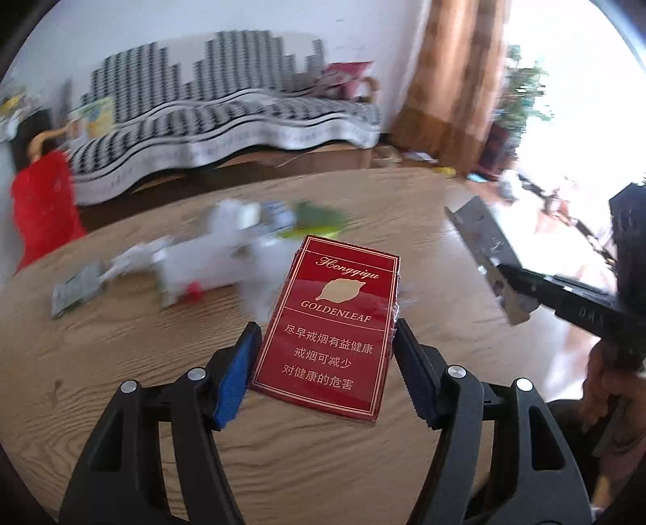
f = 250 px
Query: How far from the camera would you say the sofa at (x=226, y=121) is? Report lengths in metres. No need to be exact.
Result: The sofa at (x=226, y=121) sits about 0.77 m away.
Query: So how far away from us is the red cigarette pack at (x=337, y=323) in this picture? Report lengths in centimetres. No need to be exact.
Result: About 11 cm from the camera.
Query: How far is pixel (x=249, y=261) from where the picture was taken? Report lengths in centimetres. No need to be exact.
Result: That's 24 cm.
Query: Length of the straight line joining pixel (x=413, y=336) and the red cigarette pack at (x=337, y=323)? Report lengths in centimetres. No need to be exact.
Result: That's roughly 3 cm.
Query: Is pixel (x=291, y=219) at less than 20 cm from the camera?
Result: no
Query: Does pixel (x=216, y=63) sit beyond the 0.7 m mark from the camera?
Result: yes
